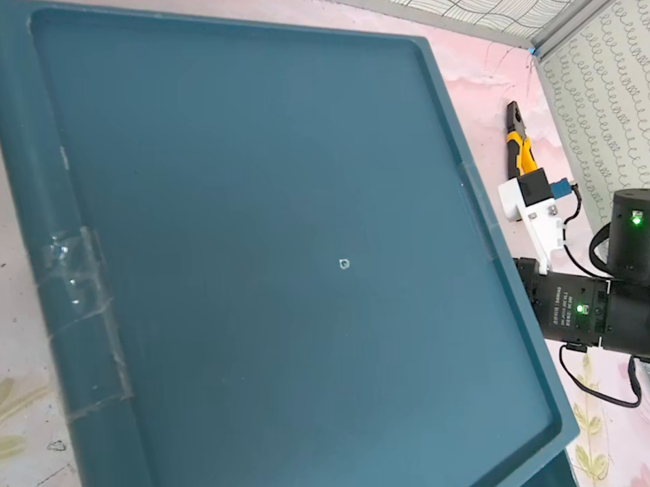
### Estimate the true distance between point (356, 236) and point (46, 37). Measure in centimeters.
roughly 11.5 cm

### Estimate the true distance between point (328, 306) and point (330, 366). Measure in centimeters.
roughly 2.0 cm

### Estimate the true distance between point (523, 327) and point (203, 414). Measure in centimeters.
roughly 14.5 cm

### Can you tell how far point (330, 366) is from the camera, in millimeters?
roughly 161 mm

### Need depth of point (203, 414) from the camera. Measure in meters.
roughly 0.140 m

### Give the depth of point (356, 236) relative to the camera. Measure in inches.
roughly 7.2 in

